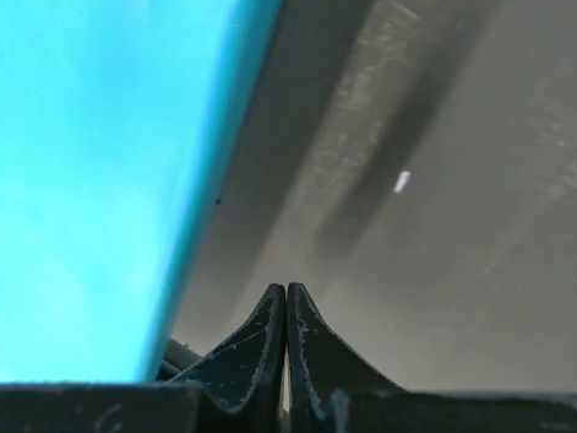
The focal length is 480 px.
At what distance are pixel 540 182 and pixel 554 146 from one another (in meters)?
0.011

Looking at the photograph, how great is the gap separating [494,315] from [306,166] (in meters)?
0.079

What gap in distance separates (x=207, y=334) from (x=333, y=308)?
0.200 feet

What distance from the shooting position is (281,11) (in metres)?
0.141

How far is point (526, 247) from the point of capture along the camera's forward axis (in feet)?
0.472

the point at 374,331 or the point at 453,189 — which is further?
the point at 374,331

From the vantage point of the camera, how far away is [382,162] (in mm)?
149

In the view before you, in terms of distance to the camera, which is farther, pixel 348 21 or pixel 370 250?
pixel 370 250

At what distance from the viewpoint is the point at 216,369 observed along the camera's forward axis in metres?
0.082

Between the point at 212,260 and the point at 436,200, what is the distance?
3.46 inches

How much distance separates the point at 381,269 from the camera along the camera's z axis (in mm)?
164

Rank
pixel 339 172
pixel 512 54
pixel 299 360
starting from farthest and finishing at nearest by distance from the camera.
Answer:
pixel 339 172 → pixel 512 54 → pixel 299 360

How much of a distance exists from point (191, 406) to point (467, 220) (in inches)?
5.12

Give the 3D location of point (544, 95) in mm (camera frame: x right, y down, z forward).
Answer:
(68, -32, 126)

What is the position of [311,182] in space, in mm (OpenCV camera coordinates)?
(8, -11, 159)

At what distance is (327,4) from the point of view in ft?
0.445

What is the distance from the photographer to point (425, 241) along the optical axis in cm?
15.4

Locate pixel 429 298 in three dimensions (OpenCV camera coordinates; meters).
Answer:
(0.048, 0.028, 0.162)

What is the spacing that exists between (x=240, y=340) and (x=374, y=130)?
0.079 metres

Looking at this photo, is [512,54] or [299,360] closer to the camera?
[299,360]

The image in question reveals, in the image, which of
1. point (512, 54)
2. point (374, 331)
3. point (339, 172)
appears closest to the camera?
point (512, 54)

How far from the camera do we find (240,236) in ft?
0.584

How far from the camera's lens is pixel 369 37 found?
0.444 ft
